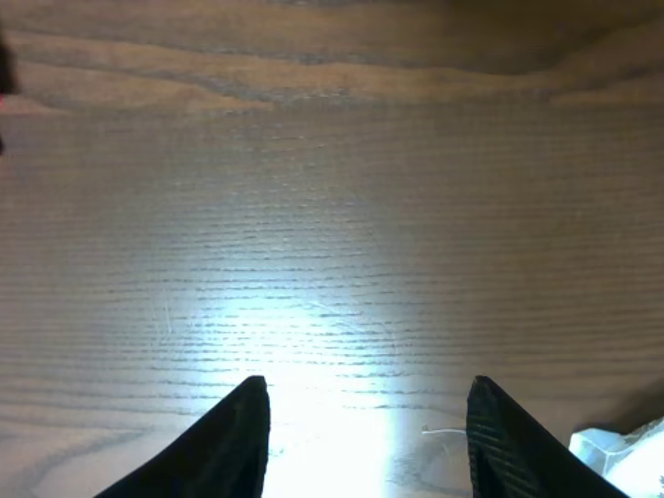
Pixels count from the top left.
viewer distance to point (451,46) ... 20.9 cm
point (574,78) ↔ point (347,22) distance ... 11.3 cm
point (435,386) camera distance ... 25.0 cm
